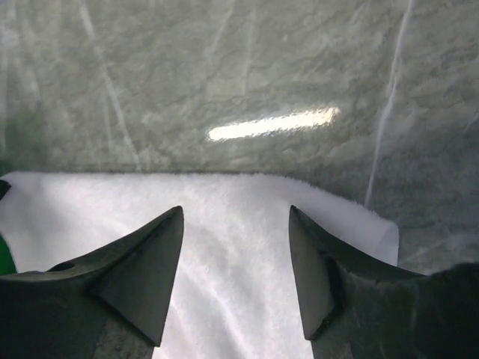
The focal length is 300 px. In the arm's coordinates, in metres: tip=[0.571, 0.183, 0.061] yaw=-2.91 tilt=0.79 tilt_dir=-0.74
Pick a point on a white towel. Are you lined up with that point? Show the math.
White towel: pixel (235, 310)
Going straight down, the gripper lands at: (257, 201)
Error right in the picture: about -0.017 m
Error up in the picture: about -0.080 m
Picture right, in the arm's axes = (cos(yaw), sin(yaw)) = (cos(-2.91), sin(-2.91)) = (-0.973, -0.230)
Picture up, in the arm's axes = (-sin(yaw), cos(yaw)) = (0.230, -0.973)
Move = error right * picture right + error up * picture up = -0.017 * (-0.973, -0.230) + (-0.080) * (0.230, -0.973) = (-0.002, 0.082) m
Goal = tip + move = (0.571, 0.183) + (-0.002, 0.082) = (0.569, 0.265) m
Distance to move = sqrt((-0.002)^2 + 0.082^2) = 0.082 m
Lined up (within 0.02 m)? 0.082 >= 0.02, so no
